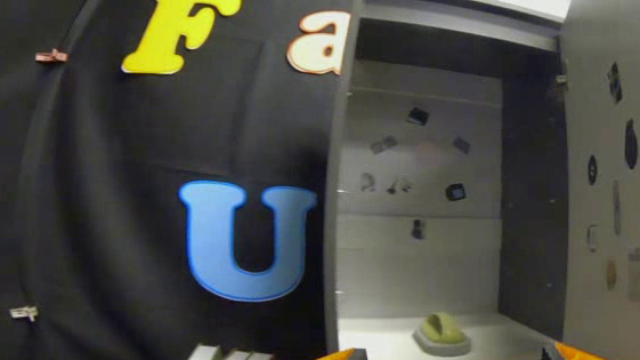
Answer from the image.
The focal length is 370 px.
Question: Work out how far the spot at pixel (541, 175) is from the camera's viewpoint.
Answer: 0.567 m from the camera.

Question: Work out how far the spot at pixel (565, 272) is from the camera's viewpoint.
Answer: 0.457 m from the camera.

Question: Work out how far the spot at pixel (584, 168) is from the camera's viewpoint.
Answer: 0.400 m from the camera.

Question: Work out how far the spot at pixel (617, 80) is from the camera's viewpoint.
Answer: 0.296 m from the camera.

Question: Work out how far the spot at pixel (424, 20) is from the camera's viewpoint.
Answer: 0.514 m from the camera.

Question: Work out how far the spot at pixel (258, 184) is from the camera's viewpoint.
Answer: 0.872 m from the camera.

